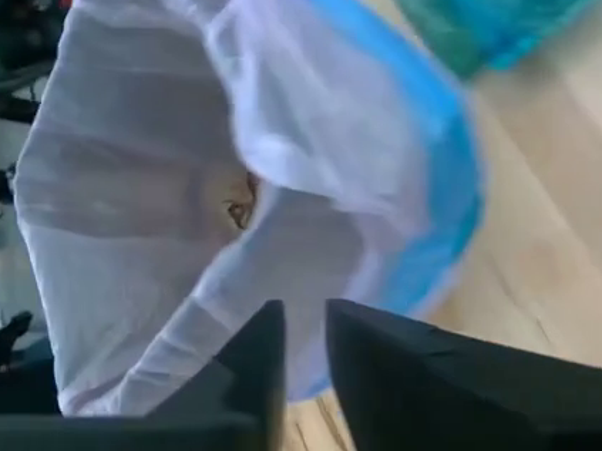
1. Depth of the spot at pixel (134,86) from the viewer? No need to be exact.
Maybe 29 centimeters.
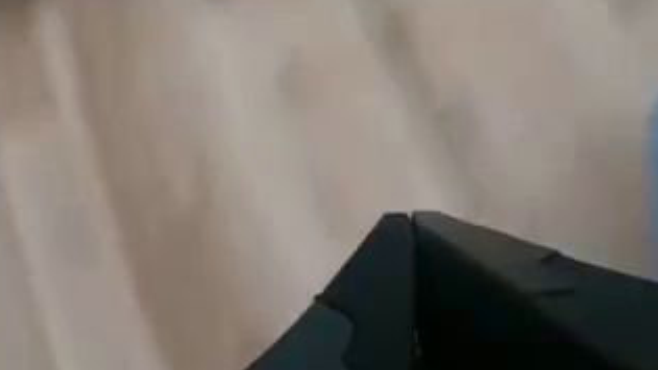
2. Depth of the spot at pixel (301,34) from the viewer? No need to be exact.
Maybe 38 centimeters.
